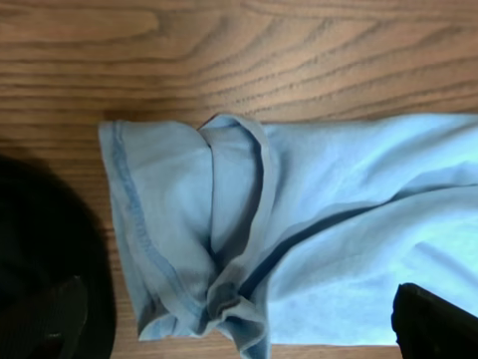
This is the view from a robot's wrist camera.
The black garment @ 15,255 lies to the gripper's left.
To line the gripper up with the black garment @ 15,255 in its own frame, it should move 0.131 m left and 0.050 m down.
